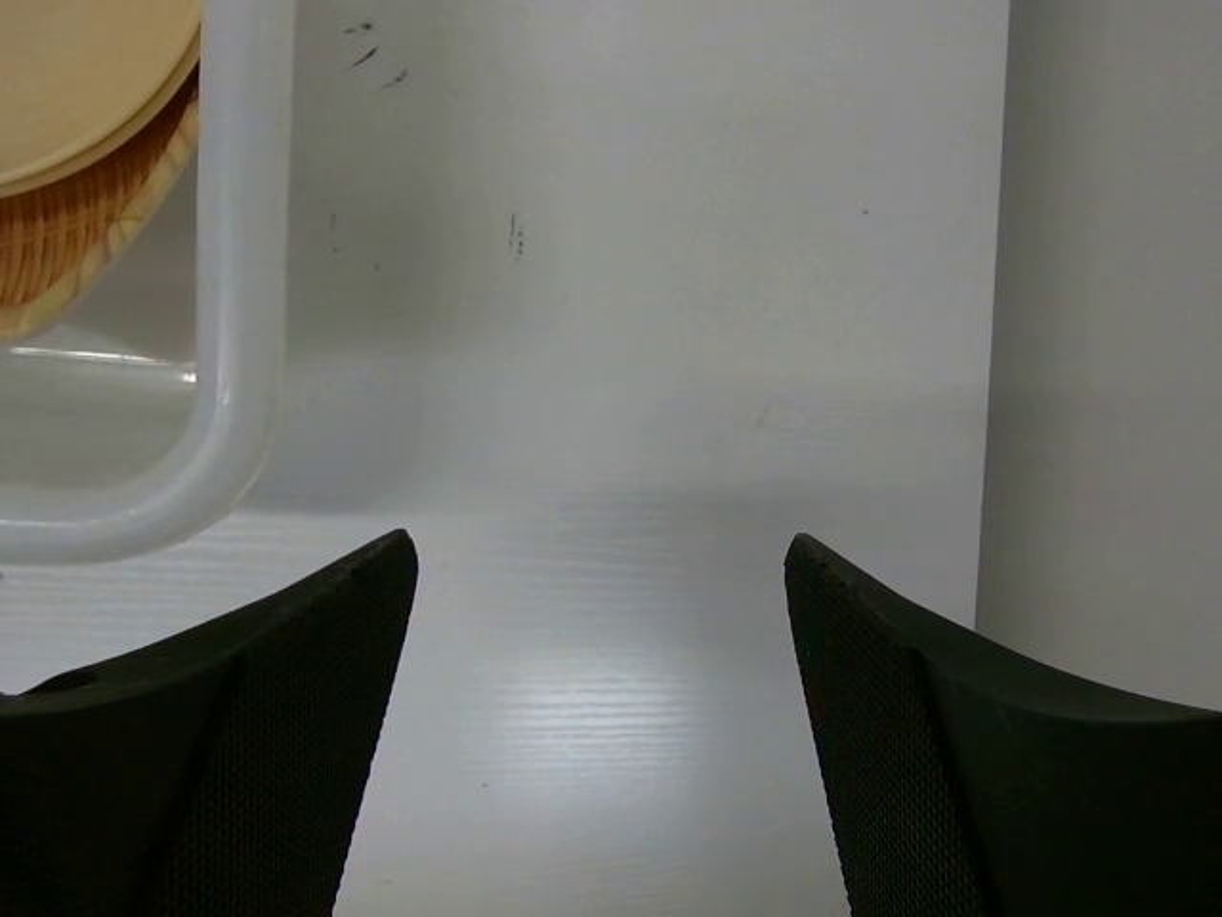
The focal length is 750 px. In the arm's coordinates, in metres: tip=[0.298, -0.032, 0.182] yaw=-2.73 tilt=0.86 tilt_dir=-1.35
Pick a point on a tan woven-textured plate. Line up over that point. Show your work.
Tan woven-textured plate: at (69, 228)
Where the gripper would land: (526, 486)
Error right in the picture ~ -0.145 m
Error up in the picture ~ 0.085 m
Picture right, in the arm's axes = (cos(yaw), sin(yaw)) = (cos(-2.73), sin(-2.73)) = (-0.916, -0.400)
Picture up, in the arm's axes = (-sin(yaw), cos(yaw)) = (0.400, -0.916)
Move = error right * picture right + error up * picture up = -0.145 * (-0.916, -0.400) + 0.085 * (0.400, -0.916) = (0.167, -0.020) m
Goal = tip + move = (0.298, -0.032) + (0.167, -0.020) = (0.465, -0.052) m
Length of the move = sqrt(0.167**2 + (-0.020)**2) = 0.168 m
Lined up to begin with (within 0.02 m)? 0.168 >= 0.02, so no
